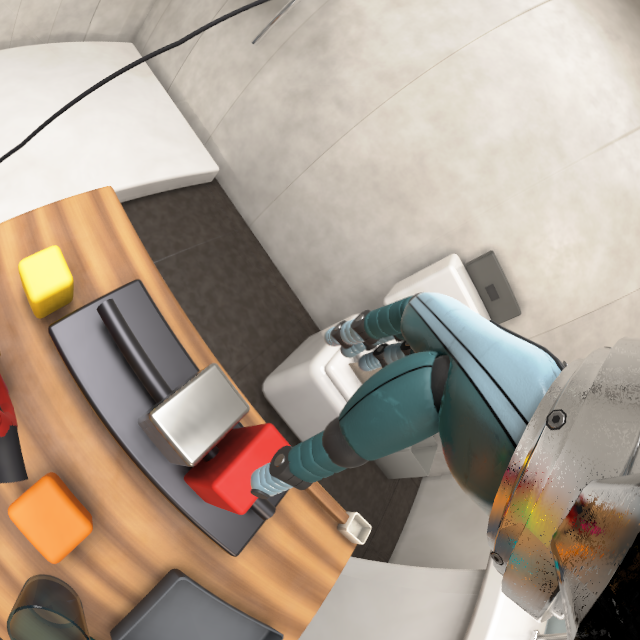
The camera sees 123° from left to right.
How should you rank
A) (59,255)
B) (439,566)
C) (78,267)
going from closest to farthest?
(59,255)
(78,267)
(439,566)

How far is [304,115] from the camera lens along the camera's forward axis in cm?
115.8

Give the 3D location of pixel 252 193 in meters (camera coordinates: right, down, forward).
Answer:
(-0.367, -0.688, 1.499)

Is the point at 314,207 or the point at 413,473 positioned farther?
the point at 413,473

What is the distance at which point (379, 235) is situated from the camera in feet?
4.202

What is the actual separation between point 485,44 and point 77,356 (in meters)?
1.439

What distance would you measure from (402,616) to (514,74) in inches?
63.50

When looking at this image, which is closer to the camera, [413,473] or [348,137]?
[348,137]

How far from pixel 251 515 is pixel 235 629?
16.0 centimetres

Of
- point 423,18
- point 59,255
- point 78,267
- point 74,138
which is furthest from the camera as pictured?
point 74,138

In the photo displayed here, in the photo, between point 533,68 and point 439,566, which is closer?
point 533,68

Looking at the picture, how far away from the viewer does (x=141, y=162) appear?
3.593 ft

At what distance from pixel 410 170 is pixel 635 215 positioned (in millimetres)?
989

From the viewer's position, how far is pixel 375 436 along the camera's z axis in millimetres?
80

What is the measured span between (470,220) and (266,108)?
1102 mm

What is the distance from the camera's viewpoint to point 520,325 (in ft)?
3.680

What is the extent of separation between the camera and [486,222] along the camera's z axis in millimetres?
1021

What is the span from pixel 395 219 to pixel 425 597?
1.284 meters

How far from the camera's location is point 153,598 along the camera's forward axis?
16.0cm

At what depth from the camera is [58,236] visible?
0.792 feet

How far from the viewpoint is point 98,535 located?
0.565 feet

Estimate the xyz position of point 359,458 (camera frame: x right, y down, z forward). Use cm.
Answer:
(1.3, 4.4, 8.8)

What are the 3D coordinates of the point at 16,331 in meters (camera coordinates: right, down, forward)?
(-0.297, 0.011, 0.185)
